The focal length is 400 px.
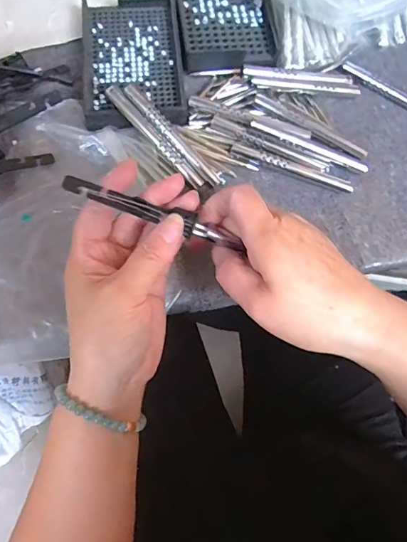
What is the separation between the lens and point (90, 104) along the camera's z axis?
1.151ft

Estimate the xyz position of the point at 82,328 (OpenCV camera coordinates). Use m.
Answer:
(-0.069, 0.033, 0.228)

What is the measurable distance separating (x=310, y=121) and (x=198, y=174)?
11.8 centimetres

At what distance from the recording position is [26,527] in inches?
9.47

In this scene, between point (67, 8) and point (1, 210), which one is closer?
point (1, 210)

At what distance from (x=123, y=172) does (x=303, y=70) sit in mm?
226

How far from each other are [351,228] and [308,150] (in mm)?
77

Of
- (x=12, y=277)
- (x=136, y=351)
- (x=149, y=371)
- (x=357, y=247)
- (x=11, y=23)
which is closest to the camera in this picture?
(x=136, y=351)

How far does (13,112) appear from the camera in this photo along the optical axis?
35.1 centimetres

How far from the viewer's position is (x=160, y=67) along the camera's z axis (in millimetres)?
367

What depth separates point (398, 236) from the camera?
13.79 inches

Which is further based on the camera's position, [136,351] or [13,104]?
[13,104]

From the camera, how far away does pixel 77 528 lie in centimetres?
23.2

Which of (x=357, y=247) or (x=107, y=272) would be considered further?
(x=357, y=247)

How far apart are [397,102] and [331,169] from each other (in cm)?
10.5

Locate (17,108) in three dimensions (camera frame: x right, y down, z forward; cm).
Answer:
(-16.8, -14.7, 35.3)

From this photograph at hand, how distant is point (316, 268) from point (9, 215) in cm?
25.2

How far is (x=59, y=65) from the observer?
377mm

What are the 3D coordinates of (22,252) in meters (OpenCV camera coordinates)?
(-0.147, -0.015, 0.321)

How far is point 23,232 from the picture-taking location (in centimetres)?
32.8

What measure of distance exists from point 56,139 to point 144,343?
8.54 inches

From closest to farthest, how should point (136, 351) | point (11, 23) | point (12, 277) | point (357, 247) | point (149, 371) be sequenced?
point (136, 351) < point (149, 371) < point (12, 277) < point (357, 247) < point (11, 23)

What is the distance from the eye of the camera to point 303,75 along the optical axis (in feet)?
1.219
